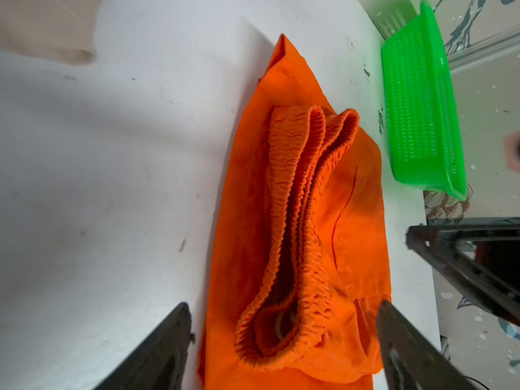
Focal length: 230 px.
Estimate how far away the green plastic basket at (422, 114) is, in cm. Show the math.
Physical span ~ 31.8 cm
Opposite edges: (408, 22), (431, 190)
Span in the image = sqrt((431 - 408)**2 + (190 - 22)**2) = 170 px
Distance = focal length * physical span / span in the image = 230 * 31.8 / 170 = 43.0 cm
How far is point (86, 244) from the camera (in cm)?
11.6
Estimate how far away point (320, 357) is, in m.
0.16
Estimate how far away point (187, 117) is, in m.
0.16
